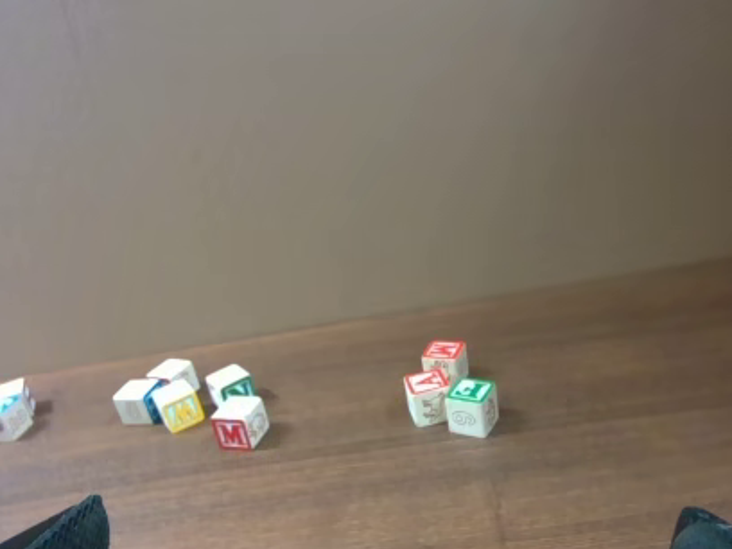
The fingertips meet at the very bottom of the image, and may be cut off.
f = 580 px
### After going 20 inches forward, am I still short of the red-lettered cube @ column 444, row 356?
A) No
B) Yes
A

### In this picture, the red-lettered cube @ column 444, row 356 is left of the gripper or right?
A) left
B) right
B

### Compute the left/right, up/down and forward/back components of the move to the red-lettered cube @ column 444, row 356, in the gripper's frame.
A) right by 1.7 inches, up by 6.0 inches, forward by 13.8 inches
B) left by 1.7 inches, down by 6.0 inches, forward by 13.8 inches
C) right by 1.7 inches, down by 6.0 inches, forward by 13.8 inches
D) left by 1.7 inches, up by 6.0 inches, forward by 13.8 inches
C

